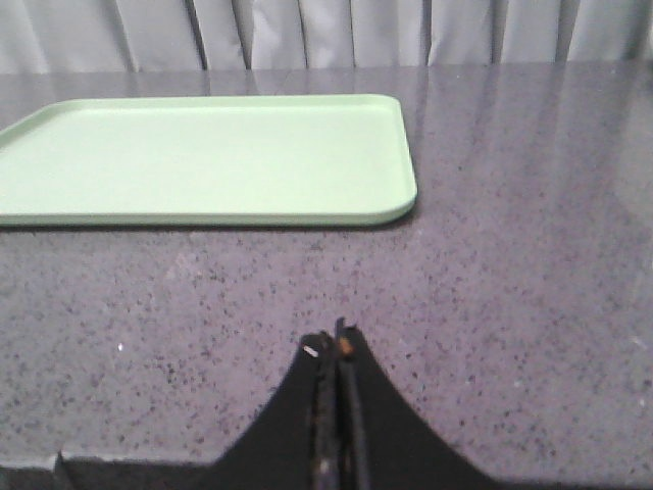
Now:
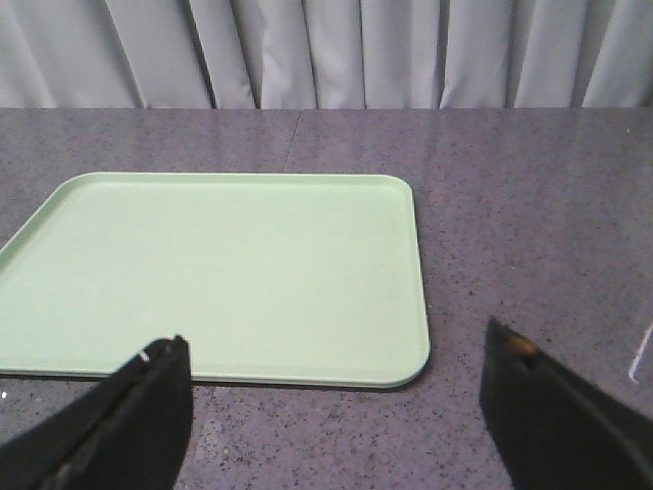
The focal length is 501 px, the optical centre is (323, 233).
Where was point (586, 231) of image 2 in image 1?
[576, 129]
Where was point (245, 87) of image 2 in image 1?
[236, 46]
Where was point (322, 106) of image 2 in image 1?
[312, 65]
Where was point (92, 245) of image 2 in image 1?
[72, 146]
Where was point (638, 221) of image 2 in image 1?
[628, 121]
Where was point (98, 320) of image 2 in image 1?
[72, 191]
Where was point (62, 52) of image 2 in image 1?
[58, 14]
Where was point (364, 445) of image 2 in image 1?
[348, 265]
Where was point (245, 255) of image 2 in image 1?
[228, 149]
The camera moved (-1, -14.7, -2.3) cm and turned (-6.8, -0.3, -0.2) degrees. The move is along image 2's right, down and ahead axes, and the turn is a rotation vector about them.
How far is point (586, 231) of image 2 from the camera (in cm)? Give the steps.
Match in image 1: (576, 129)
Lens distortion: small
Corrected for the turn = (576, 129) rotated by (6.8, 0.3, 0.2) degrees = (588, 66)
Disparity in y = 66 - 231 = -165 px
Pixels from centre = 66 - 233 = -167 px
Depth = (focal length × move down - pixels from centre × move ahead) / disparity = (501 × (-14.7) - (-167) × (-2.3)) / (-165) = (-7364.7 - 384.1) / (-165) = -7748.8 / (-165) = 47.0 cm
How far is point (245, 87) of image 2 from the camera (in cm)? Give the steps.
Match in image 1: (236, 46)
Lens distortion: small
Corrected for the turn = (236, 46) rotated by (6.8, 0.3, 0.2) degrees = (235, -25)
Disparity in y = -25 - 87 = -112 px
Pixels from centre = -25 - 233 = -258 px
Depth = (focal length × move down - pixels from centre × move ahead) / disparity = (501 × (-14.7) - (-258) × (-2.3)) / (-112) = (-7364.7 - 593.4) / (-112) = -7958.1 / (-112) = 71.1 cm
